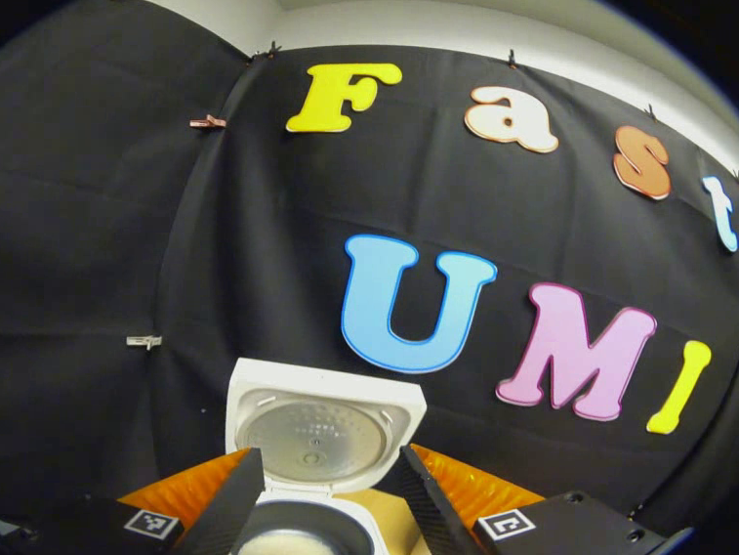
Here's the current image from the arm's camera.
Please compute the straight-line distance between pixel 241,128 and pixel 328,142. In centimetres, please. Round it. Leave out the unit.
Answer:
28
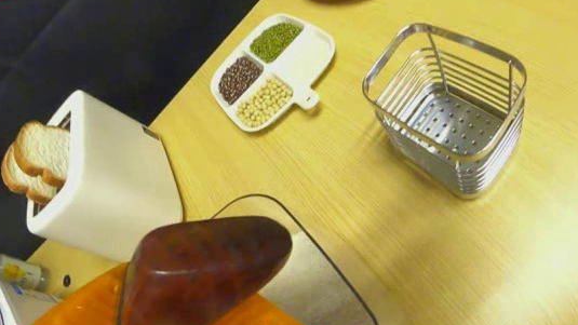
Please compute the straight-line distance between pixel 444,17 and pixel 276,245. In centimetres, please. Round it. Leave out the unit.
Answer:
34
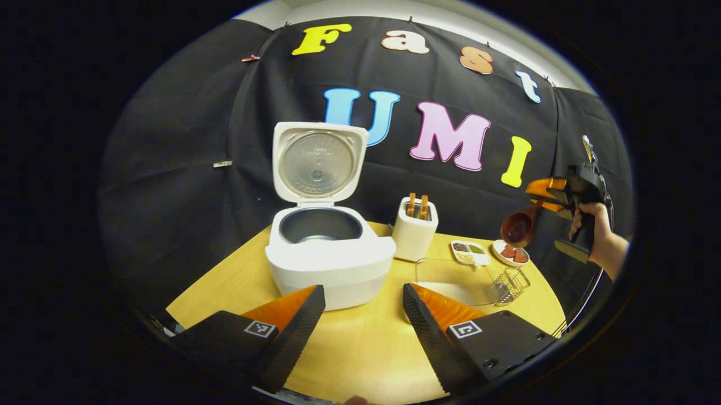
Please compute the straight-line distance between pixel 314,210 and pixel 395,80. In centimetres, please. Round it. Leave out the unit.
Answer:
69
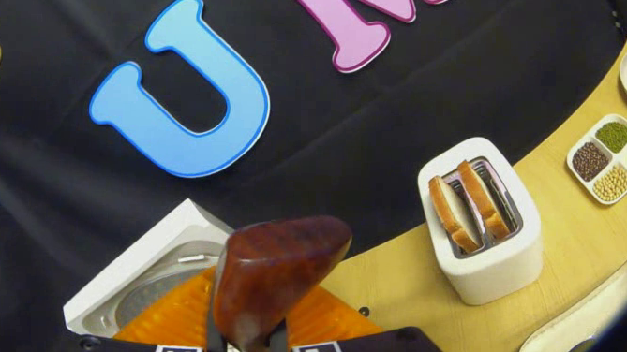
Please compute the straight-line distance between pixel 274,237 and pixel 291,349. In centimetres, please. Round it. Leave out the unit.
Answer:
4
